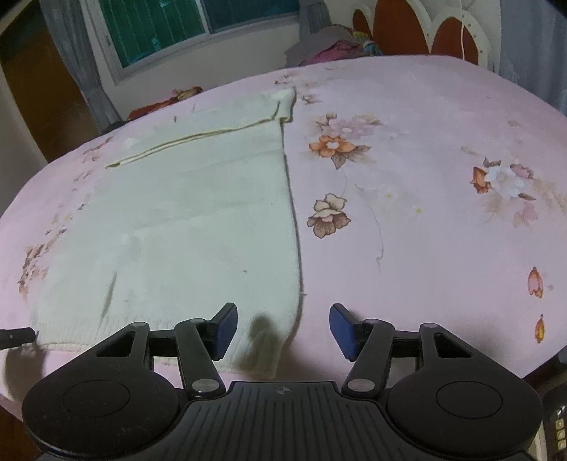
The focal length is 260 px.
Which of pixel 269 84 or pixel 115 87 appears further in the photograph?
pixel 115 87

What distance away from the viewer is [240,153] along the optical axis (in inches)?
13.87

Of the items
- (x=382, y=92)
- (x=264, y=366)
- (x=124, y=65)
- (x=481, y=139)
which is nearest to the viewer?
(x=264, y=366)

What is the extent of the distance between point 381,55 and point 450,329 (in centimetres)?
165.5

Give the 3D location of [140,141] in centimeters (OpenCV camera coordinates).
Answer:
(-32.9, -24.2, 51.9)

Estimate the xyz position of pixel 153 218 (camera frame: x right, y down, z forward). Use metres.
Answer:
(-0.157, -0.032, 0.295)

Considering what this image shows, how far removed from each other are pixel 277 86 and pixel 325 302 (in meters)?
0.576

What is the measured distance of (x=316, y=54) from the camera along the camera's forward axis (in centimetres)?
126.0

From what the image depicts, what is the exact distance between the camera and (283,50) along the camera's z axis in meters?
1.693

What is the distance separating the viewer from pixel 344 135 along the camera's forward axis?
332 mm

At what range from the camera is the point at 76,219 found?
1.180ft

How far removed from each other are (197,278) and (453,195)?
259mm

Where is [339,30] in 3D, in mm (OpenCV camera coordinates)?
(381, -1395, 1263)

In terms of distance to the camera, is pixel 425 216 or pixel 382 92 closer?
pixel 425 216

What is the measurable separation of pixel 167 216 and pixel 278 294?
0.178m

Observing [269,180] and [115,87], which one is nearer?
[269,180]

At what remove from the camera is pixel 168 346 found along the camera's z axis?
84 millimetres

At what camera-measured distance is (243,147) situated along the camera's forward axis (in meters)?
0.363

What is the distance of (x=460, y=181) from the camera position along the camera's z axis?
232 millimetres

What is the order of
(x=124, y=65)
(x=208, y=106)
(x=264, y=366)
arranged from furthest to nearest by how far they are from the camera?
(x=124, y=65), (x=208, y=106), (x=264, y=366)

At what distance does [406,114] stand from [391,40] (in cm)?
132.7

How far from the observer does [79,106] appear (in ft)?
5.295

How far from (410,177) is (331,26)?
189.6cm
